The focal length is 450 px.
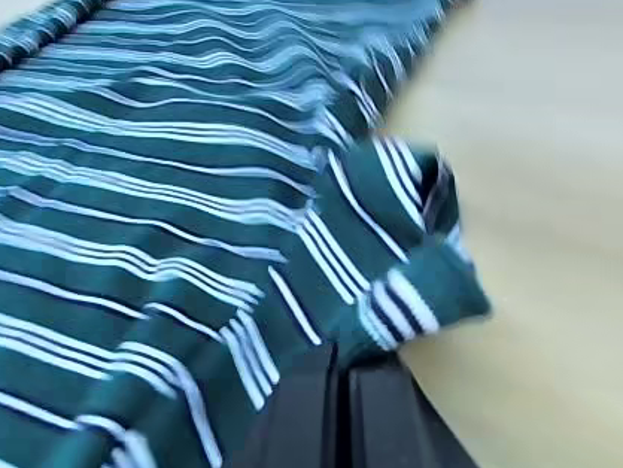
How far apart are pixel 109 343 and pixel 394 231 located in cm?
7.6

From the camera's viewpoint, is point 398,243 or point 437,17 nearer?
point 398,243

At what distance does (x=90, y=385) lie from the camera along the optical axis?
107 millimetres

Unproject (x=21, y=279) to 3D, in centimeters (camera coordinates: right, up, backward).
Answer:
(-8.7, -1.5, -14.6)

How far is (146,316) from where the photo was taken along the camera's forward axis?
0.391 ft

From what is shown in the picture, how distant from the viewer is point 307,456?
0.203 ft

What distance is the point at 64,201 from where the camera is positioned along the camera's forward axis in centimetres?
17.4

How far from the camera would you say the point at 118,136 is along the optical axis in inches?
7.81

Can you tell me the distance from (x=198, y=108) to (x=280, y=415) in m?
0.16

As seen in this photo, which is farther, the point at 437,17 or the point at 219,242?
the point at 437,17

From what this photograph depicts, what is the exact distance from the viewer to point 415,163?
0.393 feet

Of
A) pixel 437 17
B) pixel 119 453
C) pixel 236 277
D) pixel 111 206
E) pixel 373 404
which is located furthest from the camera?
pixel 437 17

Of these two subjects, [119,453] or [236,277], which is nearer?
[119,453]

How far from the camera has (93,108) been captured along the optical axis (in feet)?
0.71

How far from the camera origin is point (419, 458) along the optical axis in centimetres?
5.9

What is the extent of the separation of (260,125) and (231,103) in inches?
0.90

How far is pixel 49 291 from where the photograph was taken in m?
0.14

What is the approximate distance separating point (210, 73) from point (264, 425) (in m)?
0.18

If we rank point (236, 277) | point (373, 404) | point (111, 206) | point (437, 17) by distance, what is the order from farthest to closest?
1. point (437, 17)
2. point (111, 206)
3. point (236, 277)
4. point (373, 404)

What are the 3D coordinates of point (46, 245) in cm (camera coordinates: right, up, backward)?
(-8.4, -0.5, -15.7)

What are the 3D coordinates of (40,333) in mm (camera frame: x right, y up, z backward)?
(-71, -27, -126)

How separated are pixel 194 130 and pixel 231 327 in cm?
10.2

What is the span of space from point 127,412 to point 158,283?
0.129ft
